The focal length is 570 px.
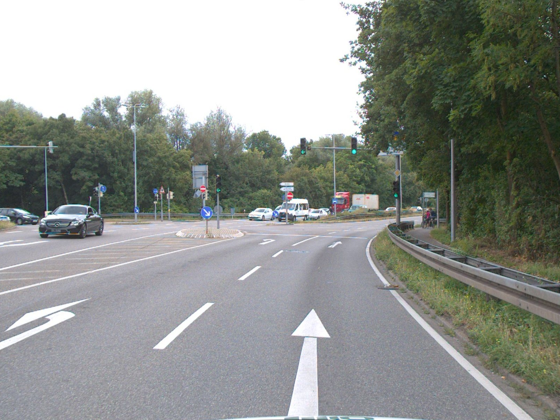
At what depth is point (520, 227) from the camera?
59.4 feet

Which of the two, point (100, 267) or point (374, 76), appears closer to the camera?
point (100, 267)

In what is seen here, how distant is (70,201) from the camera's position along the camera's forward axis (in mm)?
77542

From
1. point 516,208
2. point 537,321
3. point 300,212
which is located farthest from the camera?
point 300,212

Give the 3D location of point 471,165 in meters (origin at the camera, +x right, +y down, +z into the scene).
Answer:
(8.97, -1.99, 26.10)

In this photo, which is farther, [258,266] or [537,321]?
[258,266]

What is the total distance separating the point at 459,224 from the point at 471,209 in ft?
11.7

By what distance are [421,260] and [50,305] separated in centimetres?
946

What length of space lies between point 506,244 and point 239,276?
10.2m

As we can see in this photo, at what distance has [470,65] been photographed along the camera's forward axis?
1330 centimetres

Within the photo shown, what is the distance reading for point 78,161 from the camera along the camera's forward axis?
73.5m

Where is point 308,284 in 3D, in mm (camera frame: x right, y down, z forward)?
(595, 1487, 11835)

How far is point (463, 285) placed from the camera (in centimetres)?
968

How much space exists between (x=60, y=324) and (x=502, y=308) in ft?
18.9

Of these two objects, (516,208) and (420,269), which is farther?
(516,208)

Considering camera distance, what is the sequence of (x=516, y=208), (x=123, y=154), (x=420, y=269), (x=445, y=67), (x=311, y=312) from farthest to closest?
(x=123, y=154) → (x=516, y=208) → (x=445, y=67) → (x=420, y=269) → (x=311, y=312)

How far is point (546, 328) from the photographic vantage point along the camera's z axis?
601 centimetres

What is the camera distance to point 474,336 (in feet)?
22.2

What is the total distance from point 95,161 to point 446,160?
5415 cm

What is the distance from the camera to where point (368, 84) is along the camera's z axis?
56.4 ft

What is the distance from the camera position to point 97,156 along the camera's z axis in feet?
237

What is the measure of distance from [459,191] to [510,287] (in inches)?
818

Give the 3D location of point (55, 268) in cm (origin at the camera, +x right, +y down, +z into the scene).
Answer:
(-537, 133, 1370)
